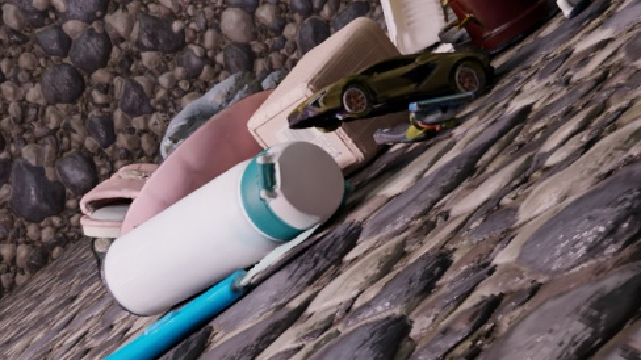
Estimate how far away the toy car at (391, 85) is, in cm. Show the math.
Edge pixels: (290, 115), (493, 71)
True size ≈ 14.6 cm
Apparent size = √((493 - 290)² + (115 - 71)²) = 208 px
Focal length ≈ 1210 px
Distance from the camera = focal length × true size / apparent size = 1210 × 14.6 / 208 = 84.9 cm
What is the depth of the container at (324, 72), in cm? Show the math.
Edge pixels: (375, 20), (335, 162)
True size ≈ 11.6 cm
Apparent size = √((375 - 335)² + (162 - 20)²) = 148 px
Distance from the camera = focal length × true size / apparent size = 1210 × 11.6 / 148 = 94.8 cm
